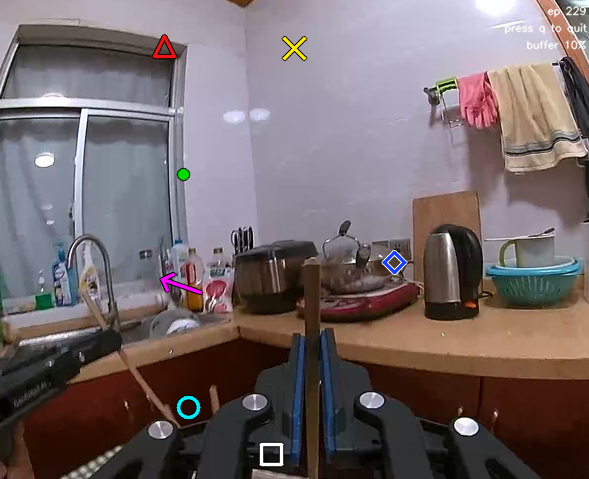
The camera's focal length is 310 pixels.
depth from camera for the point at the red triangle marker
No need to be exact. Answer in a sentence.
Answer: It's about 5 feet away.
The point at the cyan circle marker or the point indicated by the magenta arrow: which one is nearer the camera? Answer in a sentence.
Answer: The point at the cyan circle marker sits closer.
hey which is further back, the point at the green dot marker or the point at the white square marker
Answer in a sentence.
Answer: The point at the green dot marker is deeper.
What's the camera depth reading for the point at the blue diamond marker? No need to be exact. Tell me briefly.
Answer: 3 feet.
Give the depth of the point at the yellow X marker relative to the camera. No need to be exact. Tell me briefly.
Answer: Estimated at 5 feet.
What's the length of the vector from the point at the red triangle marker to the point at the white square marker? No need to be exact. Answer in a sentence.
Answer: My estimate is 7 feet.
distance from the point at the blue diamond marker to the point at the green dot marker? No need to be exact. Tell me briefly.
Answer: Close to 4 feet.
